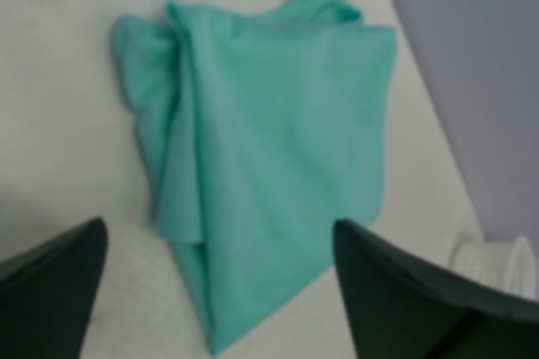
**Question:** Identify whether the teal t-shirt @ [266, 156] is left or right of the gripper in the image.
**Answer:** right

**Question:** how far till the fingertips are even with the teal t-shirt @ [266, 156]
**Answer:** 10.7 centimetres

